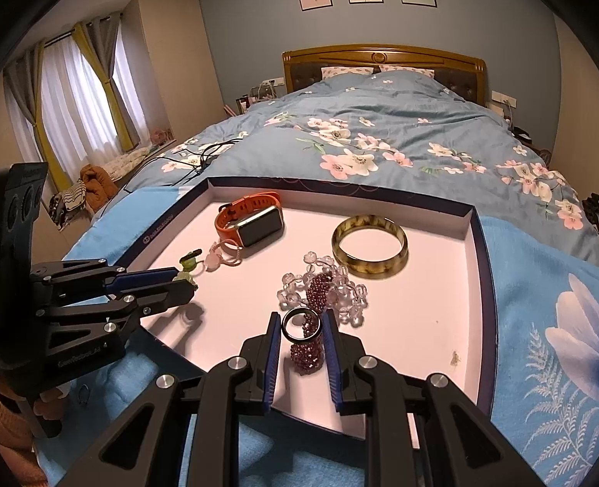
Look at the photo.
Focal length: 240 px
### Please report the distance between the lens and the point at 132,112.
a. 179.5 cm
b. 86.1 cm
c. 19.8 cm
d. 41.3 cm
a

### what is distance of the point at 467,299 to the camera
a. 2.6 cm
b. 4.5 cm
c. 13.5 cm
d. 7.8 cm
c

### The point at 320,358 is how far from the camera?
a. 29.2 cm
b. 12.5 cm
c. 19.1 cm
b

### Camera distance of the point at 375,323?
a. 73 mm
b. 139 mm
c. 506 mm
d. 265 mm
b

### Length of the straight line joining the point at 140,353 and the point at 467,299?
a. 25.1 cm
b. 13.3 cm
a

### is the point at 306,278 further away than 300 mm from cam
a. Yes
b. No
b

